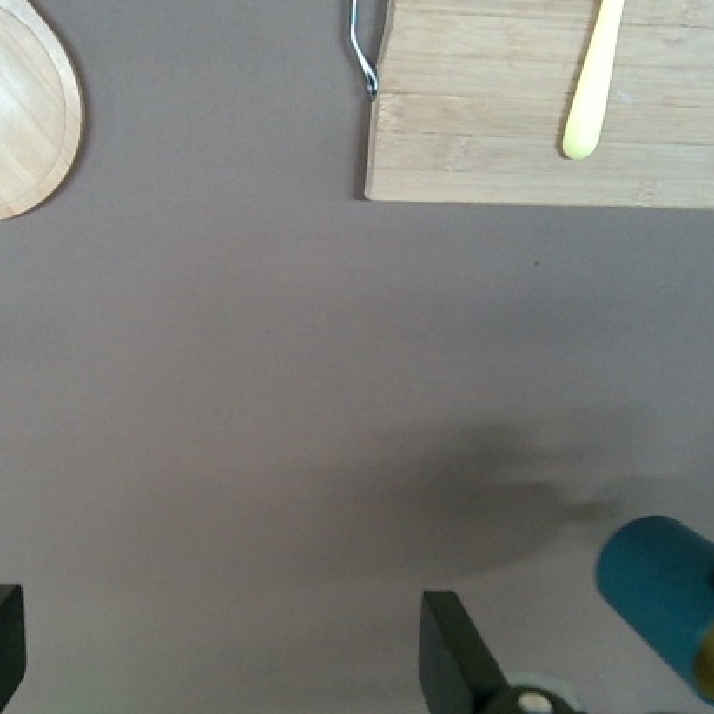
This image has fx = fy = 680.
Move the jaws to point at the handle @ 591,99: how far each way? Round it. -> right: 0.21 meters, up: 0.21 meters
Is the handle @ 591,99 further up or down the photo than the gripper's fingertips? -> up
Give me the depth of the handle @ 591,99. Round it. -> about 0.41 meters
